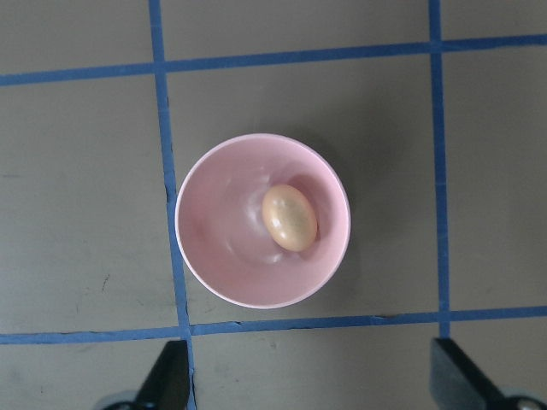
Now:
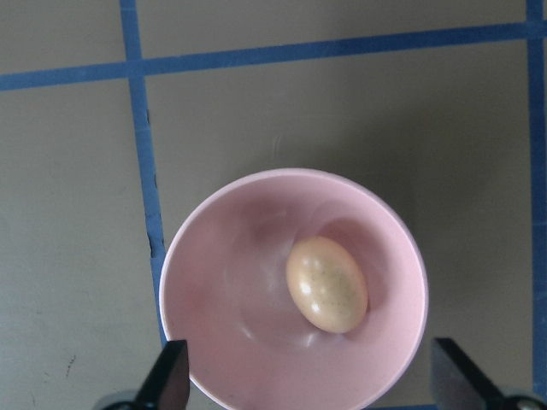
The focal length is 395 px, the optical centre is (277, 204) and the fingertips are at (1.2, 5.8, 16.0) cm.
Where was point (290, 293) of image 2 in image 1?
[265, 224]
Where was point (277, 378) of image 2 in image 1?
[252, 279]
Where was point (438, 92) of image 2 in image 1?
[369, 89]
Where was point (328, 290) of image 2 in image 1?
[290, 222]
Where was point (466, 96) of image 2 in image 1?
[388, 92]
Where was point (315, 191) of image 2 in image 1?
[282, 153]
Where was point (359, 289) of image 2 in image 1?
[310, 221]
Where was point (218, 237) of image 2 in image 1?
[215, 183]
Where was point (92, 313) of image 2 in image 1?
[123, 243]
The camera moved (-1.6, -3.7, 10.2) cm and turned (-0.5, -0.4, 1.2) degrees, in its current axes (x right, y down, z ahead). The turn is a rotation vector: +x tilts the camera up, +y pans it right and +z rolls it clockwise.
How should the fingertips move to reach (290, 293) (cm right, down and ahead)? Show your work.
Match in image 1: (265, 224)
Lens distortion: small
With the camera's turn undone = (265, 224) rotated by (0.5, 0.4, -1.2) degrees = (268, 221)
Disparity in y = 221 - 293 = -72 px
Pixels from centre = 221 - 204 = 17 px
Depth = (focal length × move down - pixels from centre × move ahead) / disparity = (395 × (-3.7) - 17 × 10.2) / (-72) = (-1461.5 - 173.4) / (-72) = -1634.9 / (-72) = 22.7 cm
Right of the camera = (x - centre x) × depth / focal length = (290 - 277) × 22.7 / 395 = 0.7 cm
Down from the camera = (y - centre y) × depth / focal length = (293 - 204) × 22.7 / 395 = 5.1 cm
Offset = (right, down, depth) - fingertips = (0.7, 5.1, 22.7) - (1.2, 5.8, 16.0) = (-0.5, -0.7, 6.7) cm
Between the fingers? no
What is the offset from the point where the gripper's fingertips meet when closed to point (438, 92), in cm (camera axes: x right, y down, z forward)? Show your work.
Match in image 1: (369, 89)
Lens distortion: small
With the camera's turn undone = (369, 89) rotated by (0.5, 0.4, -1.2) degrees = (370, 83)
Disparity in x = 370 - 438 = -68 px
Pixels from centre = 370 - 277 = 93 px
Depth = (focal length × move right - pixels from centre × move ahead) / disparity = (395 × (-1.6) - 93 × 10.2) / (-68) = (-632 - 948.6) / (-68) = -1580.6 / (-68) = 23.2 cm
Right of the camera = (x - centre x) × depth / focal length = (438 - 277) × 23.2 / 395 = 9.5 cm
Down from the camera = (y - centre y) × depth / focal length = (92 - 204) × 23.2 / 395 = -6.6 cm
Offset = (right, down, depth) - fingertips = (9.5, -6.6, 23.2) - (1.2, 5.8, 16.0) = (8.3, -12.4, 7.2) cm
Between the fingers? no
